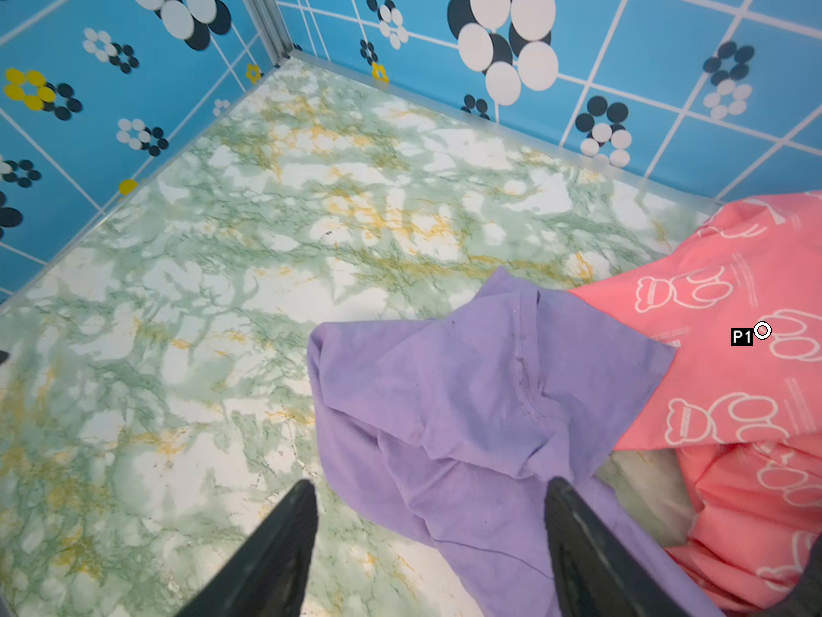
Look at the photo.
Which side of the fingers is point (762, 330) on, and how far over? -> Right: 246 millimeters.
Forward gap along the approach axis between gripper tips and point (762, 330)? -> 149 millimeters.
